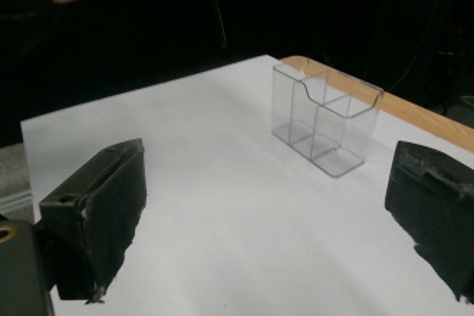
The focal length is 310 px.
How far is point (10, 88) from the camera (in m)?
1.086
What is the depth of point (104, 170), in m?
0.074
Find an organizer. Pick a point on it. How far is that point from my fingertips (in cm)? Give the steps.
Where the fingertips would meet: at (259, 161), depth ≈ 11.2 cm
Organizer: at (325, 111), depth ≈ 34.7 cm
Ahead = object depth − fingertip depth = 34.7 − 11.2 = 23.5 cm
Right of the fingertips ≈ 9.2 cm
Down from the fingertips ≈ -4.2 cm
Total distance = √(ahead² + right² + down²) = √(23.5² + 9.2² + (-4.2)²) = 25.6 cm
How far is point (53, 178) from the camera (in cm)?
39.4
